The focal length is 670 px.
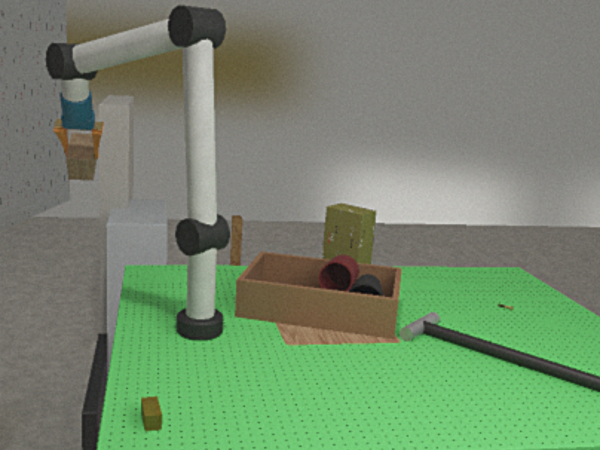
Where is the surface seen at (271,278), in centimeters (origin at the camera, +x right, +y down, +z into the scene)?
(-6.2, 11.5, 144.4)

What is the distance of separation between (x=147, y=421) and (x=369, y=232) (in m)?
0.72

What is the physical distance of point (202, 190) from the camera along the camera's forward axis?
1.11 m

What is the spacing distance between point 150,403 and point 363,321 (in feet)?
1.52

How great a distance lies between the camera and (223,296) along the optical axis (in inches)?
54.23

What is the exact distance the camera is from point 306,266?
56.07 inches

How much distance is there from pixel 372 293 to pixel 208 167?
0.46 meters

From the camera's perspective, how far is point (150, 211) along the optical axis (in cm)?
278.3

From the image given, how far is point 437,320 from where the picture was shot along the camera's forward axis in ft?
4.22

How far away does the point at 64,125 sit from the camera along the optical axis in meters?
1.28

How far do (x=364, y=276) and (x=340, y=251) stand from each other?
0.13 meters

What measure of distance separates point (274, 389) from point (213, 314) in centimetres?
22.3

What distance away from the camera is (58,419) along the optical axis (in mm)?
2574

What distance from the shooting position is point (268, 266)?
143.9 cm

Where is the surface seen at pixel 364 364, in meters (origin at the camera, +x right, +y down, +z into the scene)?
(0.107, 0.232, 1.117)

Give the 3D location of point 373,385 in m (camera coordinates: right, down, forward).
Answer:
(0.114, 0.249, 1.047)

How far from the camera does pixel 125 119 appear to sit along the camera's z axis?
271.3cm
